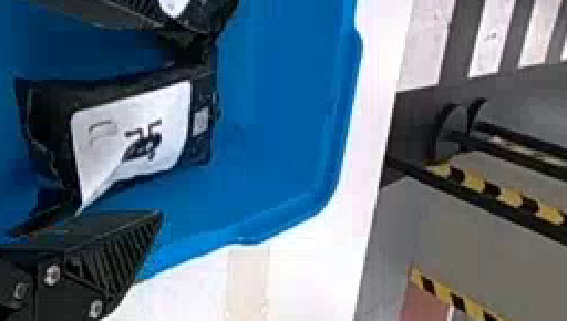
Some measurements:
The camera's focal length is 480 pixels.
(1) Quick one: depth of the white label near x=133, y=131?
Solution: Approximately 0.224 m.
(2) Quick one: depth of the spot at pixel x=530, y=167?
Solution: Approximately 2.144 m.
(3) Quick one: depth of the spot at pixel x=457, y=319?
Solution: Approximately 3.792 m.
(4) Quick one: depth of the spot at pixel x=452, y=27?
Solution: Approximately 2.106 m.
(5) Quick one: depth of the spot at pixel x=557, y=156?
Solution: Approximately 2.319 m.
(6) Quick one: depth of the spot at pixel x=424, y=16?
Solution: Approximately 1.893 m.
